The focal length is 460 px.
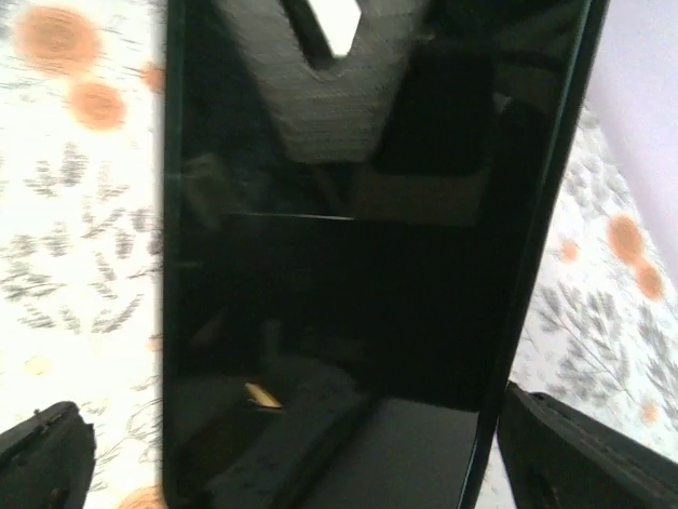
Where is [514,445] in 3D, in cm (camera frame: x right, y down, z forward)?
(3.6, 4.0, 9.9)

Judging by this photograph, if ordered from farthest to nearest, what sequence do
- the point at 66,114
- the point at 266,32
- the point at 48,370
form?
the point at 66,114, the point at 48,370, the point at 266,32

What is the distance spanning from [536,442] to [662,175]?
40.2cm

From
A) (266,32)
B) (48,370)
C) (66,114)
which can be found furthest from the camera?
(66,114)

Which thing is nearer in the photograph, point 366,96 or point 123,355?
point 366,96

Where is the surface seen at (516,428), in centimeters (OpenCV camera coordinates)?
(3.6, 3.5, 9.7)

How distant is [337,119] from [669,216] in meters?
0.436

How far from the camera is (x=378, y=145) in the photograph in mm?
79

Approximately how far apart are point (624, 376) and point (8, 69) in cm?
46.0

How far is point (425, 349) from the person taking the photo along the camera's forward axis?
0.096m

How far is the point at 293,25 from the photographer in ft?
0.229

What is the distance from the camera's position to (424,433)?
0.103 metres

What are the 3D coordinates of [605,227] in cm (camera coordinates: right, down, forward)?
(21.5, -2.2, 39.8)

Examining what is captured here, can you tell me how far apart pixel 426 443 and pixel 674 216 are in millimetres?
409

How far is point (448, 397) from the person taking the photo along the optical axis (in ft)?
0.327

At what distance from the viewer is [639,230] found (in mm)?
415

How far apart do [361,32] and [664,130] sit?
0.418m

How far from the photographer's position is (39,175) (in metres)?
0.224

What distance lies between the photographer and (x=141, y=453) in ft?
0.726

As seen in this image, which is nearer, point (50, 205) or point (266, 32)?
point (266, 32)

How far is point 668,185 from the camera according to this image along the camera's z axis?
15.98 inches
